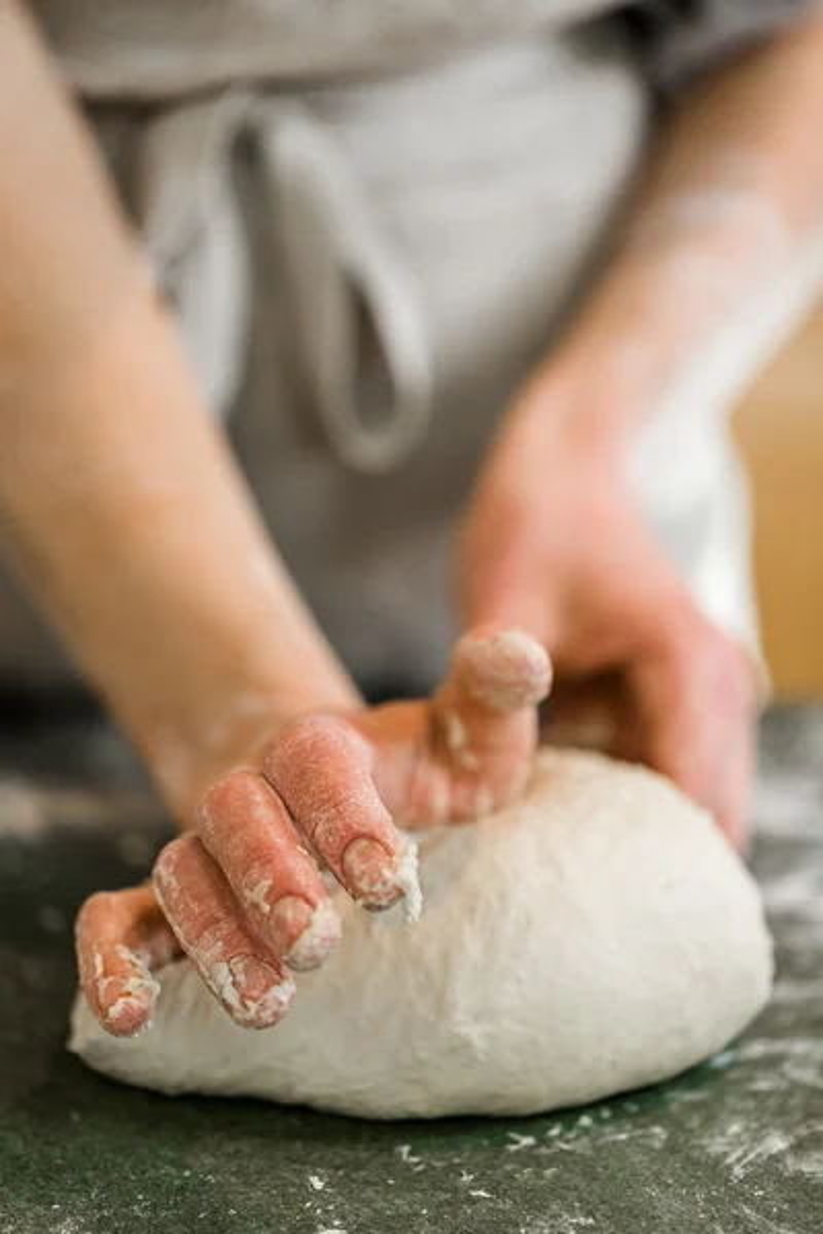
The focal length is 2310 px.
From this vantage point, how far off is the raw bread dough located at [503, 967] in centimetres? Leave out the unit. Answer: 73.6
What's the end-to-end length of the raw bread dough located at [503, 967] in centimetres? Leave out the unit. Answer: 22.0
